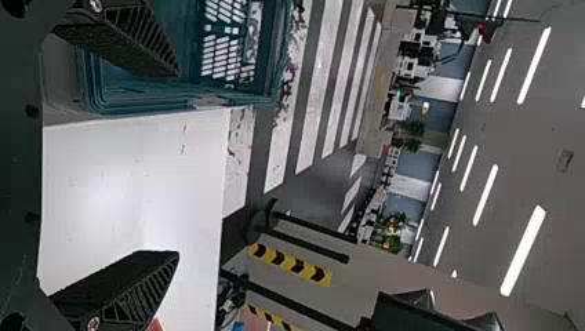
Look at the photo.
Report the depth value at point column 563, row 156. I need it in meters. 3.225 meters
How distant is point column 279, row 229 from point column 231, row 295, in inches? 34.7 inches
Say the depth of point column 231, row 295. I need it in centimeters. 258.3 centimeters
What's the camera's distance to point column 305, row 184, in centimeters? 389.2 centimeters
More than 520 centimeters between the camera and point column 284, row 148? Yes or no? no
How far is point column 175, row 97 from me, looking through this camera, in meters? 0.292 meters
